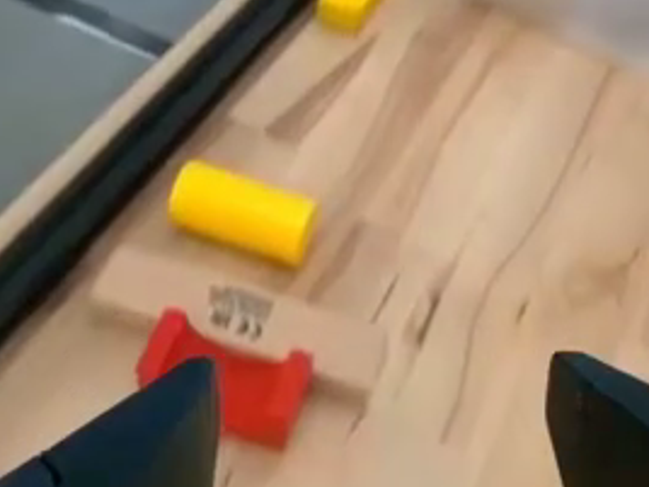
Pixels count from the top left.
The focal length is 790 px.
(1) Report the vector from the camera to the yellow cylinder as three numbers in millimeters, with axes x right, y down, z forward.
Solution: (-30, -18, 341)
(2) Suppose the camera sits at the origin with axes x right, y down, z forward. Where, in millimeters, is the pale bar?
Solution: (-31, 25, 320)
